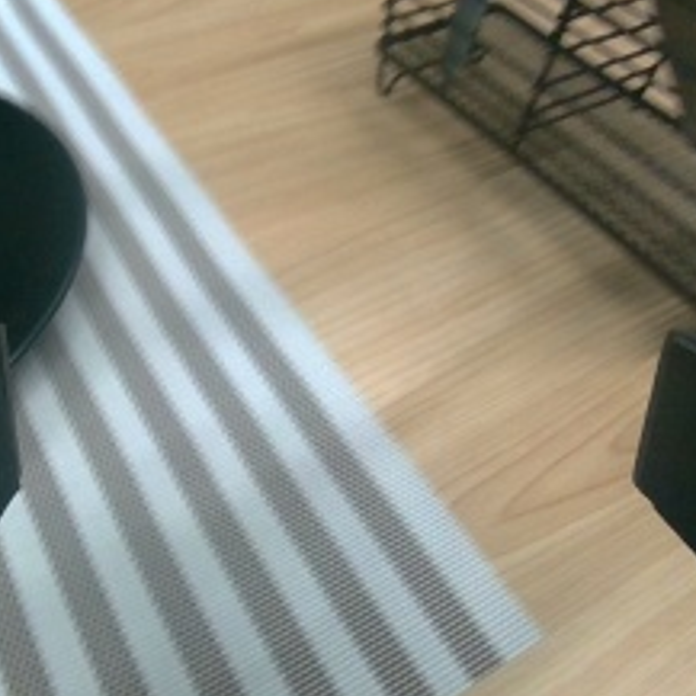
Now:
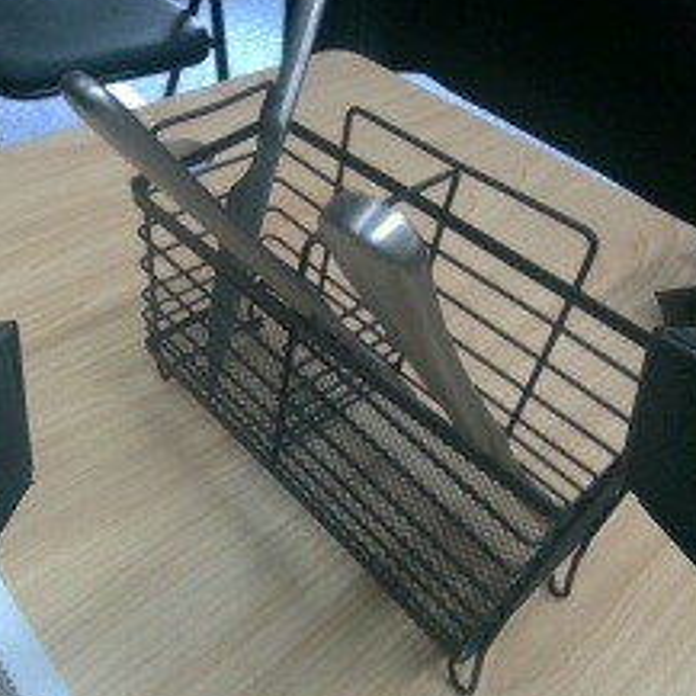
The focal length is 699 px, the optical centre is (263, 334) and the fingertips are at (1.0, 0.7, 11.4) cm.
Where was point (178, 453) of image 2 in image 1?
[399, 156]
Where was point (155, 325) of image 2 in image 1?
[392, 29]
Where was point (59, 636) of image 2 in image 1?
[291, 282]
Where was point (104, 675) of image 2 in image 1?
[338, 315]
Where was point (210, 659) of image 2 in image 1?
[442, 315]
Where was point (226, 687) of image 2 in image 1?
[453, 341]
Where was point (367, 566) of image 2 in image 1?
[629, 247]
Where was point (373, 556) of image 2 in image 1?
[636, 241]
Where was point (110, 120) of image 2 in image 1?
out of view
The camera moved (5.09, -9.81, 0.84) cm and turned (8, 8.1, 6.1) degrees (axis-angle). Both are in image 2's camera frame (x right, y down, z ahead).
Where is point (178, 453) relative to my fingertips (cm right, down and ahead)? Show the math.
Match in image 1: (399, 156)
Lens distortion: small
Without the rotation = (399, 156) rotated by (-8, -8.1, -6.1) degrees = (283, 251)
Parallax in y = 251 - 453 = -202 px
Pixels from centre = 251 - 334 = -83 px
Depth = (focal length * move down - pixels from centre * move ahead) / parallax = (699 * (-9.81) - (-83) * 0.84) / (-202) = (-6857.19 - (-69.72)) / (-202) = -6787.47 / (-202) = 33.6 cm
Right of the camera = (x - centre x) * depth / focal length = (178 - 263) * 33.6 / 699 = -4.1 cm
Down from the camera = (y - centre y) * depth / focal length = (453 - 334) * 33.6 / 699 = 5.7 cm
From the fingertips = (right, down, depth) - fingertips = (-4.1, 5.7, 33.6) - (1.0, 0.7, 11.4) = (-5.1, 5.0, 22.2) cm
Would the fingertips close on that exact spot? no
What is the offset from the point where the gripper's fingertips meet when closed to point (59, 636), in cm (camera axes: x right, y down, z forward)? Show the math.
Match in image 1: (291, 282)
Lens distortion: small
Without the rotation = (291, 282) rotated by (-8, -8.1, -6.1) degrees = (191, 382)
Parallax in y = 382 - 636 = -254 px
Pixels from centre = 382 - 334 = 48 px
Depth = (focal length * move down - pixels from centre * move ahead) / parallax = (699 * (-9.81) - 48 * 0.84) / (-254) = (-6857.19 - 40.32) / (-254) = -6897.51 / (-254) = 27.2 cm
Right of the camera ~ -8.0 cm
Down from the camera ~ 11.9 cm
From the fingertips = (right, down, depth) - fingertips = (-8.0, 11.9, 27.2) - (1.0, 0.7, 11.4) = (-9.0, 11.2, 15.8) cm
Would the fingertips close on that exact spot? no
